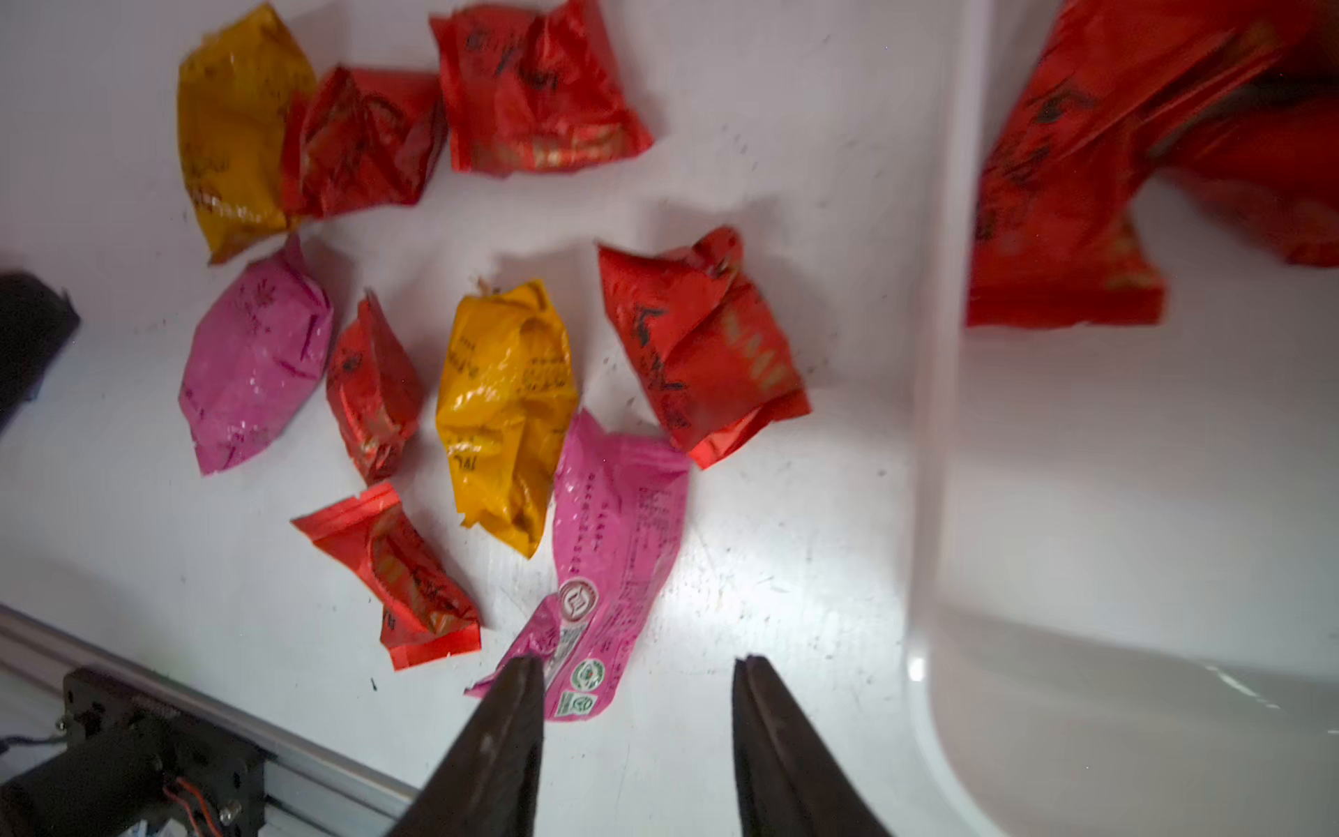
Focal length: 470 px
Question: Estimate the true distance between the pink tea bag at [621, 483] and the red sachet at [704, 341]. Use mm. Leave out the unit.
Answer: 60

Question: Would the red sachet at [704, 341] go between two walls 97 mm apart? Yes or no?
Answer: Yes.

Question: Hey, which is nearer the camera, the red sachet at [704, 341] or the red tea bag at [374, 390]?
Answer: red sachet

